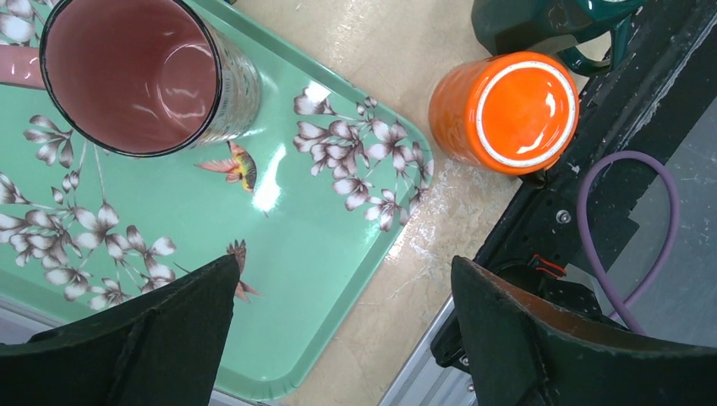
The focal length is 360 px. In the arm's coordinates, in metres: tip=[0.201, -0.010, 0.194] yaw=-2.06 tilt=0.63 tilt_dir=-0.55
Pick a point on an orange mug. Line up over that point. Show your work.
Orange mug: pixel (504, 110)
Spot straight below the gripper: (344, 188)
Error right in the image ≈ 0.107 m
Error up in the image ≈ 0.066 m
Image right, in the arm's axes = (cos(yaw), sin(yaw)) = (cos(-2.06), sin(-2.06)) = (-0.470, -0.883)
Image up, in the arm's axes = (-sin(yaw), cos(yaw)) = (0.883, -0.470)
Move = error right × image right + error up × image up = 0.107 × (-0.470, -0.883) + 0.066 × (0.883, -0.470) = (0.008, -0.126) m
New position = tip + move = (0.201, -0.010) + (0.008, -0.126) = (0.209, -0.136) m
Distance to move = √(0.008² + (-0.126)²) = 0.126 m
Lined up to begin with (within 0.02 m)? 0.126 ≥ 0.02, so no
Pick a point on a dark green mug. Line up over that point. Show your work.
Dark green mug: pixel (541, 25)
Spot straight below the gripper: (344, 188)
Error right in the image ≈ 0.130 m
Error up in the image ≈ 0.121 m
Image right, in the arm's axes = (cos(yaw), sin(yaw)) = (cos(-2.06), sin(-2.06)) = (-0.470, -0.883)
Image up, in the arm's axes = (-sin(yaw), cos(yaw)) = (0.883, -0.470)
Move = error right × image right + error up × image up = 0.130 × (-0.470, -0.883) + 0.121 × (0.883, -0.470) = (0.046, -0.172) m
New position = tip + move = (0.201, -0.010) + (0.046, -0.172) = (0.247, -0.182) m
Distance to move = √(0.046² + (-0.172)²) = 0.178 m
Lined up to begin with (within 0.02 m)? 0.178 ≥ 0.02, so no
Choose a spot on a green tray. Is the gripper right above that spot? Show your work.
Green tray: pixel (112, 219)
Spot straight below the gripper: (344, 188)
Error right in the image ≈ -0.203 m
Error up in the image ≈ -0.025 m
Image right, in the arm's axes = (cos(yaw), sin(yaw)) = (cos(-2.06), sin(-2.06)) = (-0.470, -0.883)
Image up, in the arm's axes = (-sin(yaw), cos(yaw)) = (0.883, -0.470)
Move = error right × image right + error up × image up = -0.203 × (-0.470, -0.883) + (-0.025) × (0.883, -0.470) = (0.073, 0.191) m
New position = tip + move = (0.201, -0.010) + (0.073, 0.191) = (0.274, 0.181) m
Distance to move = √(0.073² + 0.191²) = 0.204 m
Lined up (within 0.02 m)? 0.204 ≥ 0.02, so no
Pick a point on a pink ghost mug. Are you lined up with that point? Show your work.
Pink ghost mug: pixel (148, 79)
Spot straight below the gripper: (344, 188)
Error right in the image ≈ -0.151 m
Error up in the image ≈ 0.090 m
Image right, in the arm's axes = (cos(yaw), sin(yaw)) = (cos(-2.06), sin(-2.06)) = (-0.470, -0.883)
Image up, in the arm's axes = (-sin(yaw), cos(yaw)) = (0.883, -0.470)
Move = error right × image right + error up × image up = -0.151 × (-0.470, -0.883) + 0.090 × (0.883, -0.470) = (0.150, 0.091) m
New position = tip + move = (0.201, -0.010) + (0.150, 0.091) = (0.351, 0.081) m
Distance to move = √(0.150² + 0.091²) = 0.175 m
Lined up (within 0.02 m)? 0.175 ≥ 0.02, so no
